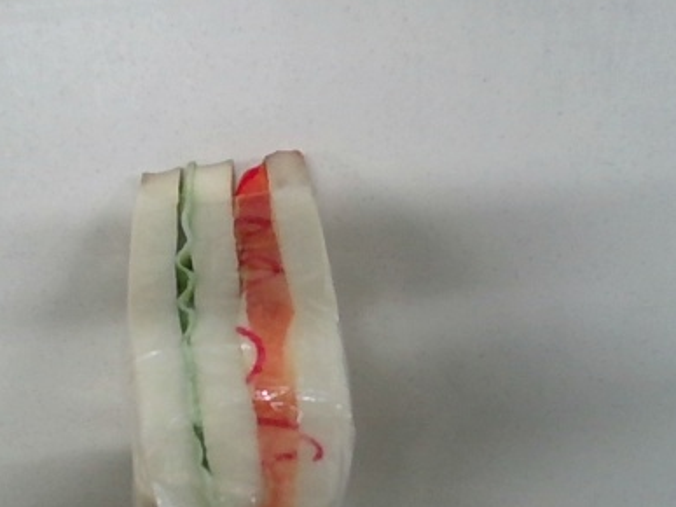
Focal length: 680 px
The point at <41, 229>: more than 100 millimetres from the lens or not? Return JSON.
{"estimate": true}

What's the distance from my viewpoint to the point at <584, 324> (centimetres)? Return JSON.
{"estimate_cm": 22.5}

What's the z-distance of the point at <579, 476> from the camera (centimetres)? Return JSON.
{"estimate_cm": 23.5}

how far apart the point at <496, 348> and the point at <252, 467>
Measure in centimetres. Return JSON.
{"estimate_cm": 11.0}

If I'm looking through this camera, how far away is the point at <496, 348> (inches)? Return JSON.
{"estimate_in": 8.7}

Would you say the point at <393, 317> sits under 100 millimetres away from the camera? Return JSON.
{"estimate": false}

